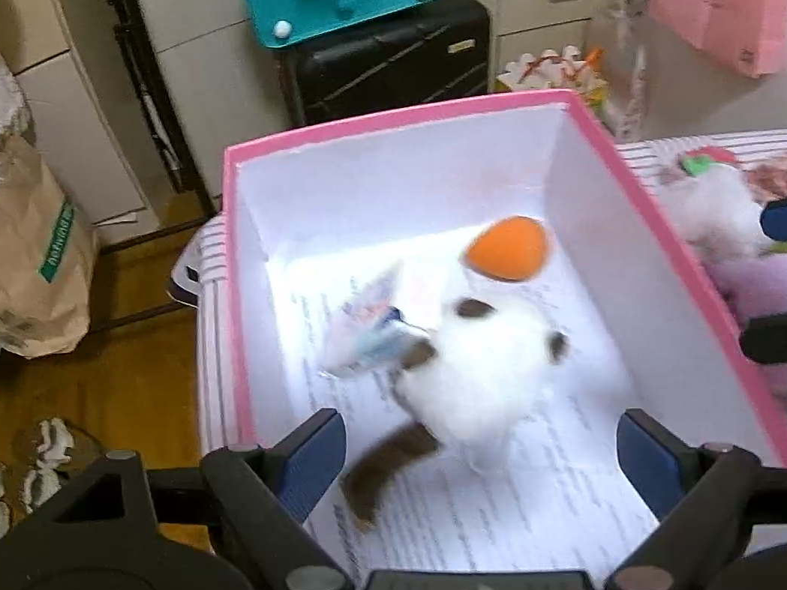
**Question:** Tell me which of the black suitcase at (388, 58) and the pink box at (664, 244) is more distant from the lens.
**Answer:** black suitcase

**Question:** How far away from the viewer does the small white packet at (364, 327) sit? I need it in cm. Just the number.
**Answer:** 27.8

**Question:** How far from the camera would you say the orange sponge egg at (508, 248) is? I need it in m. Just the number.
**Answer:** 0.338

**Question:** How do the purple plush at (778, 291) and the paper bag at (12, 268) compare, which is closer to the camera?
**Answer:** purple plush

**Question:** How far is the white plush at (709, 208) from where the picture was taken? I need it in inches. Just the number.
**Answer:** 13.6

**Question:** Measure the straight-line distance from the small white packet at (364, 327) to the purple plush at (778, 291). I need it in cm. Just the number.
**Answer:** 26.2

